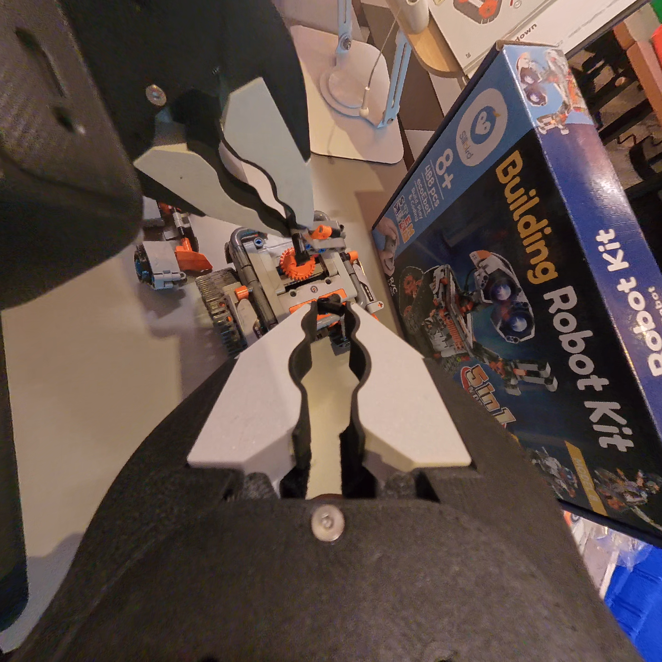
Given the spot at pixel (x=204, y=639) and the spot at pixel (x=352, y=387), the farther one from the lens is the spot at pixel (x=352, y=387).
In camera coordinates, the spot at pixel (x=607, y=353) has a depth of 162 millimeters.
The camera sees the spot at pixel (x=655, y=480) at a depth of 153 millimeters.
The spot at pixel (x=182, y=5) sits 75 millimeters from the camera.
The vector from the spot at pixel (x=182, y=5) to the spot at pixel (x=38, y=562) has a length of 373 millimeters.
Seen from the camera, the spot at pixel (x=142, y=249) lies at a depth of 267 millimeters.
